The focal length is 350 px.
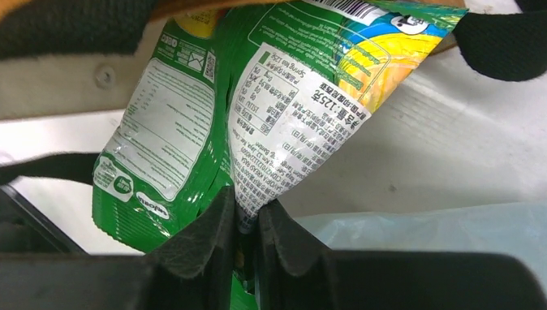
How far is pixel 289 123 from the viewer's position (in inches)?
4.65

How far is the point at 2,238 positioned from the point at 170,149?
0.31 m

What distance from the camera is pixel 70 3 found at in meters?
0.09

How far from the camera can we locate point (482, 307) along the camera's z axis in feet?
0.10

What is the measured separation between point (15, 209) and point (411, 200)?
0.41 meters

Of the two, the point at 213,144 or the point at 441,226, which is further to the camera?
the point at 441,226

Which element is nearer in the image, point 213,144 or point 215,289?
point 215,289

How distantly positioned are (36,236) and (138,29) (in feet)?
1.22

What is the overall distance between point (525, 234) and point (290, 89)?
21.3 centimetres

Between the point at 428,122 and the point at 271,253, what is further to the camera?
the point at 428,122

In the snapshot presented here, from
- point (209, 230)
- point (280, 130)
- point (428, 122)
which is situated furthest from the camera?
point (428, 122)

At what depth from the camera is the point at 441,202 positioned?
0.25 metres

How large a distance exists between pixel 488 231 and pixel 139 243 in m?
0.22

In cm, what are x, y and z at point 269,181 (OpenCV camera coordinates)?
(-0.1, 0.9, 12.1)

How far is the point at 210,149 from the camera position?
0.15 metres

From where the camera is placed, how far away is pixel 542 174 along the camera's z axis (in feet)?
0.77

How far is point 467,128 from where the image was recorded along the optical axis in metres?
0.24

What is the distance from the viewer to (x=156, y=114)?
16.1 cm

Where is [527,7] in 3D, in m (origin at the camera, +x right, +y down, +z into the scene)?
(0.156, -0.091, 0.224)

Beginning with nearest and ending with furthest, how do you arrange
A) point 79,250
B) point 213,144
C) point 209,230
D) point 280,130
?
point 209,230
point 280,130
point 213,144
point 79,250

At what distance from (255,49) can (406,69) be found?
0.05 metres

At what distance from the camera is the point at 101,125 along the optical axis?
0.34m

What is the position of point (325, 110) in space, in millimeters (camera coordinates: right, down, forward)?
(17, -14, 115)
